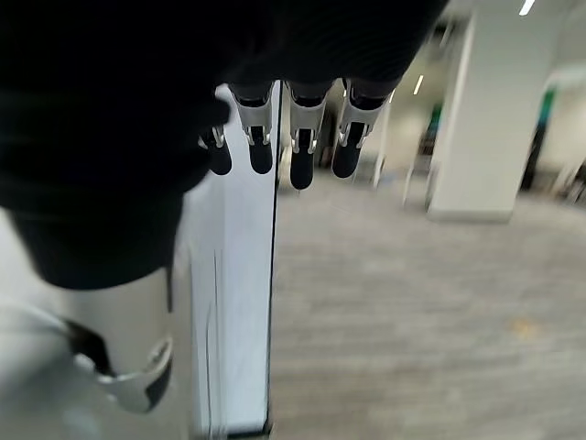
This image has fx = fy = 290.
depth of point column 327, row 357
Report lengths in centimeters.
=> Around 114.7 centimeters
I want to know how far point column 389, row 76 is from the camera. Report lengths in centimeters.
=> Around 9.3 centimeters
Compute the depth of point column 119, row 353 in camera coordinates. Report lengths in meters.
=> Around 0.110 meters
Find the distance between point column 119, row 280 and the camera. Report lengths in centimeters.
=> Around 9.5 centimeters
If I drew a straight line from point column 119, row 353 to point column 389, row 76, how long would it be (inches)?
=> Around 5.4 inches
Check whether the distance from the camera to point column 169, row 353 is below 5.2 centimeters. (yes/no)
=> No
